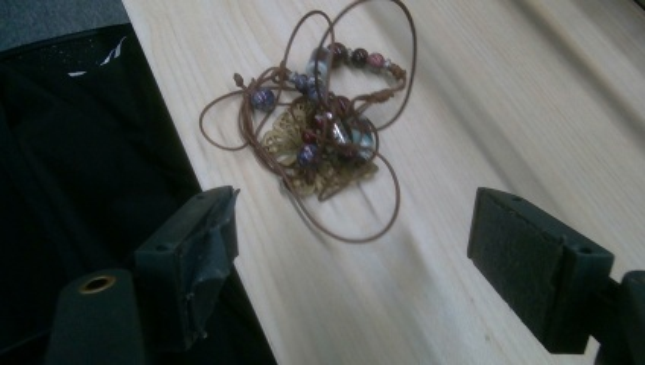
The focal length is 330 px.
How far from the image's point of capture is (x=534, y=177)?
0.139 meters

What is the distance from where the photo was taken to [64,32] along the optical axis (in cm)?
84.2

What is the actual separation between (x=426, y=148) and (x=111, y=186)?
189mm

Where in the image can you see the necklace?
[327,137]

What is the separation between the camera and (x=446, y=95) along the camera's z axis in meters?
0.150

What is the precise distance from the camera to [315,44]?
0.508 ft

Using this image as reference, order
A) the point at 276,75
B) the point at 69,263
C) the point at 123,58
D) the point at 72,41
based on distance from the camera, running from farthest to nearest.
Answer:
the point at 72,41 → the point at 123,58 → the point at 69,263 → the point at 276,75

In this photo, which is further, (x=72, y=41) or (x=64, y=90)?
(x=72, y=41)

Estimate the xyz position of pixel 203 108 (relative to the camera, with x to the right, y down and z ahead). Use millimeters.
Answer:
(-51, -32, 142)

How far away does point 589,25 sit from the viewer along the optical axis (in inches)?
6.52

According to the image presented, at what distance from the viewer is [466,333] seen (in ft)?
0.392

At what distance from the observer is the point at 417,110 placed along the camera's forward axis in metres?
0.146

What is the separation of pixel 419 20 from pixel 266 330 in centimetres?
15.5

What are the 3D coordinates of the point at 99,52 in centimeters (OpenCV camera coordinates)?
(-23.7, -13.8, 34.9)

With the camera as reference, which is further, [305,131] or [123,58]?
[123,58]

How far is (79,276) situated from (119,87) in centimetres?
14.5

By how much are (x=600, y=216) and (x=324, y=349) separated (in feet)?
0.405

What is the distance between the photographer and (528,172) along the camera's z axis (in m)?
0.140
